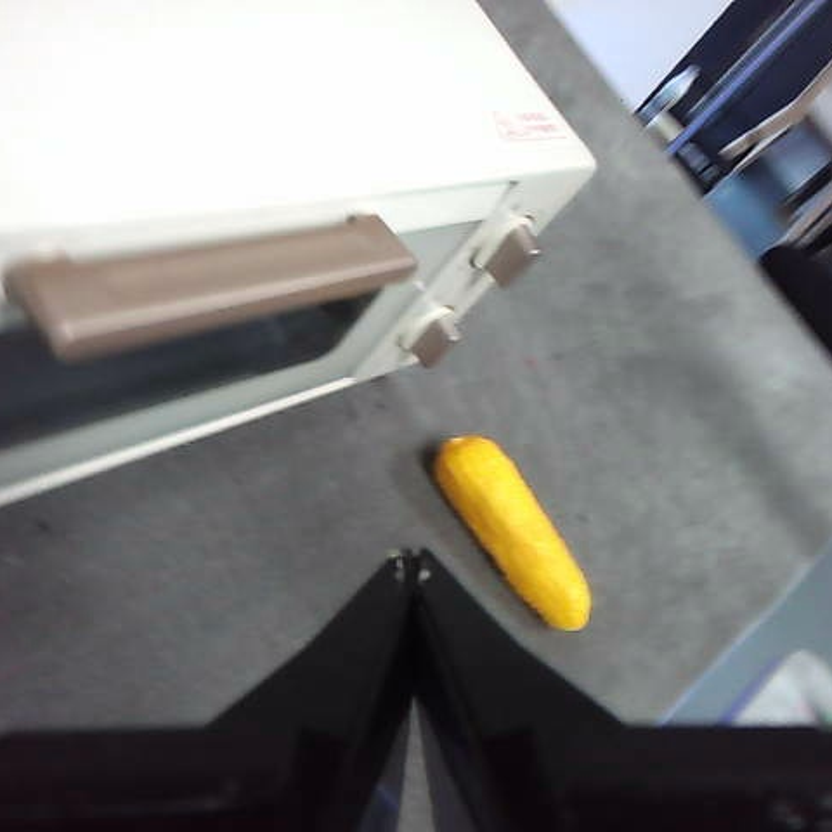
- Is the corn at <512, 533> beyond where the jaws end up after a 40 centimeters advance along their pointing direction? Write 1 for yes and 0 for no.
= 0
- Q: lateral offset of the corn at <512, 533> from the end effector's fingertips. (Unit: centimeters)
= right by 5.9
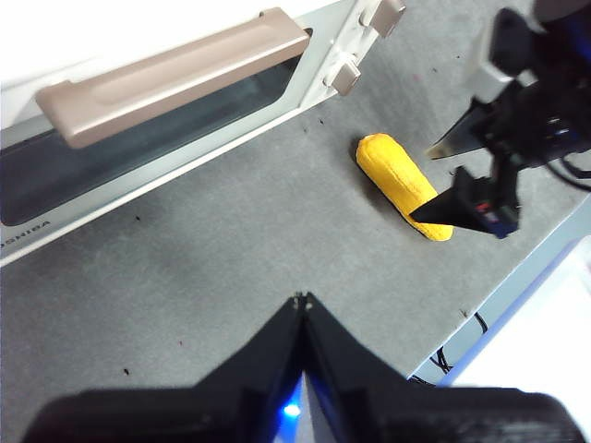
- Is the corn at <402, 185> beyond where the jaws end up after a 55 centimeters advance along their pointing direction? Write 1 for yes and 0 for no.
= 0
- Q: lateral offset of the corn at <402, 185> from the end effector's fingertips. (Unit: centimeters)
= right by 9.9
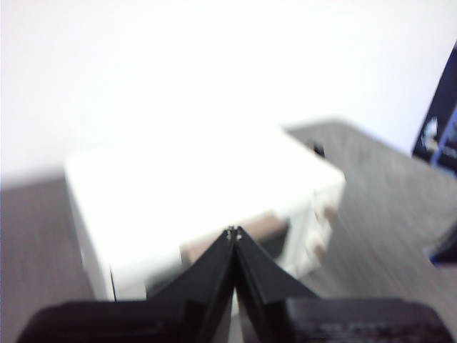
- Is the oven at <193, 192> beyond where the jaws end up after a 56 centimeters advance along their pointing direction? Write 1 for yes and 0 for no.
= 0
- Q: lateral offset of the oven at <193, 192> from the end effector's fingertips. (Unit: centimeters)
= left by 5.4
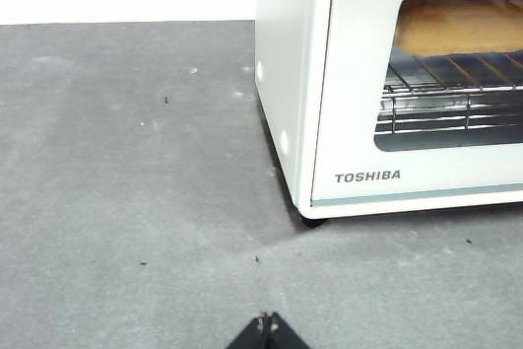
- Is the oven at <359, 177> beyond where the jaws end up after a 8 centimeters advance along their pointing direction? Write 1 for yes and 0 for no.
= 1
- Q: lateral offset of the oven at <359, 177> from the end effector's fingertips. (Unit: centimeters)
= right by 5.5
